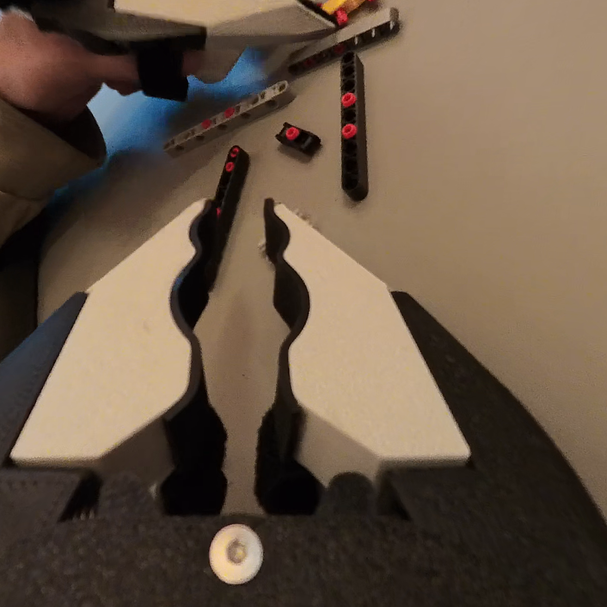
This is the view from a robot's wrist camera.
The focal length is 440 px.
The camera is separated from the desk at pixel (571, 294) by 0.129 meters.
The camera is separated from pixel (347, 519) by 0.057 meters.
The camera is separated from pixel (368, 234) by 0.164 meters.
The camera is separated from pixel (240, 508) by 0.160 meters.
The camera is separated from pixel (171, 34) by 0.171 meters.
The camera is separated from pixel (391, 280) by 0.155 meters.
